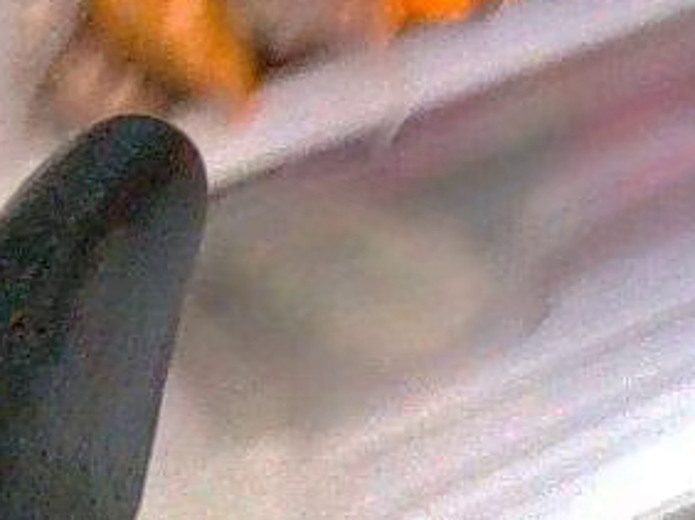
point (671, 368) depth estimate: 0.615 metres
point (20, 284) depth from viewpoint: 0.073 metres
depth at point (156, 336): 0.094 metres
